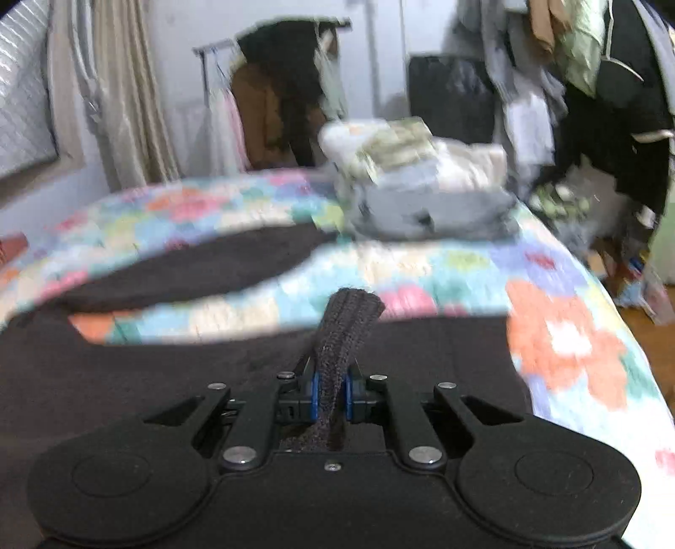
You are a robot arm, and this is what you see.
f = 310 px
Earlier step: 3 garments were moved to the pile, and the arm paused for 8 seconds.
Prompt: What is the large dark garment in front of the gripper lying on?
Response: a floral bedspread

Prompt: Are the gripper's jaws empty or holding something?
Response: holding dark knitted fabric

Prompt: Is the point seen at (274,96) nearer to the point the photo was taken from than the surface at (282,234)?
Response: no

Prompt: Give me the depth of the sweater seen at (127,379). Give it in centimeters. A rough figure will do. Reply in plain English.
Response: From the lens, the sweater seen at (127,379) is about 25 centimeters away.

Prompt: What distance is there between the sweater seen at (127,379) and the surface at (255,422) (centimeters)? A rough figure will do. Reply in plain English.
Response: Measured in 3D, the distance from the sweater seen at (127,379) to the surface at (255,422) is 26 centimeters.

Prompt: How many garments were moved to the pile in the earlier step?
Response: In the earlier step, 3 garments were moved to the pile.

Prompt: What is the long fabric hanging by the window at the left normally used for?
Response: covering the window

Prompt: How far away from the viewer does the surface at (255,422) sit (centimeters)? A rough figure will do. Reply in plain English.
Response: The surface at (255,422) sits 7 centimeters from the camera.

